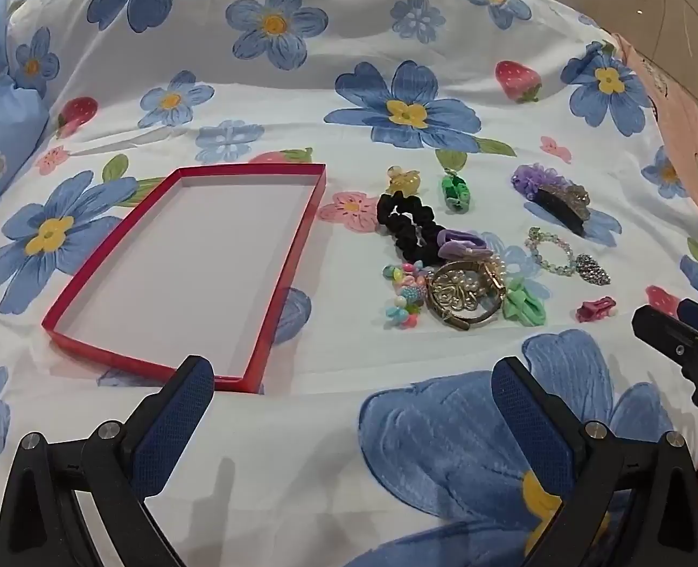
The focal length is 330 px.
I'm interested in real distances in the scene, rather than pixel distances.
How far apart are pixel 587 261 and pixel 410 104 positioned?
0.415m

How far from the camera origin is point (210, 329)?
0.239 m

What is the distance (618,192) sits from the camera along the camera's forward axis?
1.587 feet

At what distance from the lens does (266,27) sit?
438 mm

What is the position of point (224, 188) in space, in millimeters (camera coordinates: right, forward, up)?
(-158, 388, 118)

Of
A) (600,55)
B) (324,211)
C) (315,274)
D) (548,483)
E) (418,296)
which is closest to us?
(548,483)

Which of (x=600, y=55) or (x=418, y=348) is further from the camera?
(x=600, y=55)

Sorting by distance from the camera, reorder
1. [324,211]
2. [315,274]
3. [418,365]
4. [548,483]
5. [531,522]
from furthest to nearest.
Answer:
[324,211]
[315,274]
[418,365]
[531,522]
[548,483]

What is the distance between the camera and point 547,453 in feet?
0.223

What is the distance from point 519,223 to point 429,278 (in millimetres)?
162

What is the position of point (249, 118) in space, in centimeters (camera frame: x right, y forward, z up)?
(-16.6, 48.2, 26.9)

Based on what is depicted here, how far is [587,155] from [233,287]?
27.55 inches

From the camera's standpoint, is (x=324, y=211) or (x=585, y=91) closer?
(x=324, y=211)

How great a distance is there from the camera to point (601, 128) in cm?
50.7

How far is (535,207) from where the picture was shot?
0.379 metres

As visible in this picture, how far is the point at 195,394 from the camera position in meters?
0.092

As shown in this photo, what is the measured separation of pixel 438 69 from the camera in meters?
0.537

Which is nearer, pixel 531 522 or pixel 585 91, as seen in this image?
pixel 531 522

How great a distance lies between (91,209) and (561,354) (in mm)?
530

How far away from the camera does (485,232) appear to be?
0.332 m

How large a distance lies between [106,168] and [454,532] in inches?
23.62

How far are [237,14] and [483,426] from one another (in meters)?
0.653

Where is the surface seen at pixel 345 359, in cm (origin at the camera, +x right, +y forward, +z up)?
(-0.2, 22.1, -5.1)
